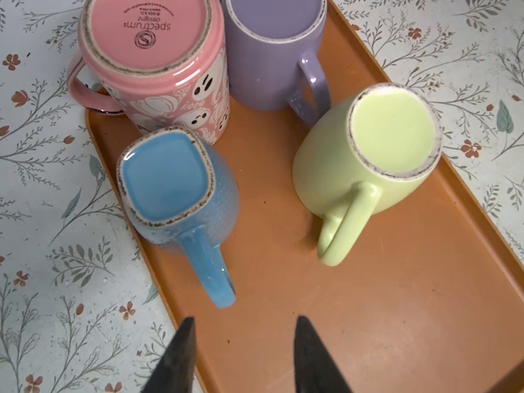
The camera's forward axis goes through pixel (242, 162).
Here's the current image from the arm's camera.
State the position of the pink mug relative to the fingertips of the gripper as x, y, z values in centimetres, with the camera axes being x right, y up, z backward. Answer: (-5.4, 13.4, -8.2)
